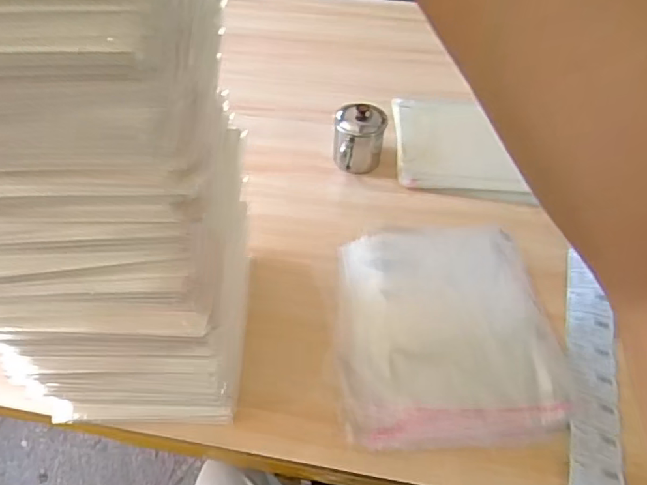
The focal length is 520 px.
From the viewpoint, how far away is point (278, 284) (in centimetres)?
77.0

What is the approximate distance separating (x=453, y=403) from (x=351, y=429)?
13.3cm

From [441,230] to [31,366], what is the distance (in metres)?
0.588

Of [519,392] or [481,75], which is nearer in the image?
[481,75]

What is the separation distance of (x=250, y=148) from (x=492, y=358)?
634 mm

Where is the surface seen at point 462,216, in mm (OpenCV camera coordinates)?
(215, -40, 823)

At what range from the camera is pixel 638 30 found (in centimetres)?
17.5

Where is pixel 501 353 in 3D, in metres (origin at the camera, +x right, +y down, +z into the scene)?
(0.233, 0.146, 0.700)

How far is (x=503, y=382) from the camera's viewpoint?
67.4cm

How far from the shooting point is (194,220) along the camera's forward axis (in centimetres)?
35.2

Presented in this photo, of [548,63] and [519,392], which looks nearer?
[548,63]

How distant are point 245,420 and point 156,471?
2.879ft

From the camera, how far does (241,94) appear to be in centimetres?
109.4

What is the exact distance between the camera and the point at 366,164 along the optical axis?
0.930 metres

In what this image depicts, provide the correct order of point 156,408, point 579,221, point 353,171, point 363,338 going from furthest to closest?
point 353,171 > point 363,338 > point 156,408 > point 579,221

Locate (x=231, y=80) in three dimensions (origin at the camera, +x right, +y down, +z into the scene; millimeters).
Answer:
(-195, -344, 1094)

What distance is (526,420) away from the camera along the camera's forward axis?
0.645 meters

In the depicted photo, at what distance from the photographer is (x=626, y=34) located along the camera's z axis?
177 mm

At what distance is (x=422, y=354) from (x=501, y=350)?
102mm

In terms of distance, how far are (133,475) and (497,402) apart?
41.42 inches

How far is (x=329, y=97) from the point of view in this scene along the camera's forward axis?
3.411 ft

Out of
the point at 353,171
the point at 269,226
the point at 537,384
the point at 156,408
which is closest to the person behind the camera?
the point at 156,408
